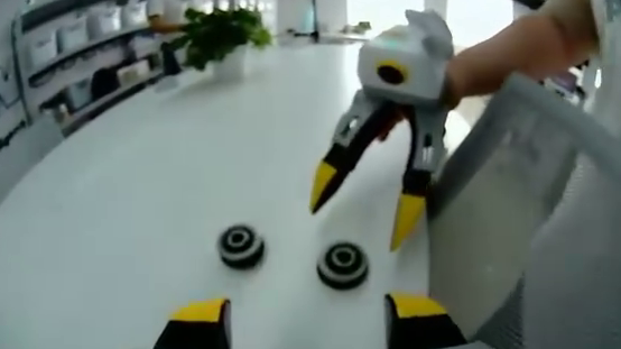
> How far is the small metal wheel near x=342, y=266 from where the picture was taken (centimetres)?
About 17.9 cm.
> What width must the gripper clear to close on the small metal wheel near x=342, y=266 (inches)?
About 1.6 in.
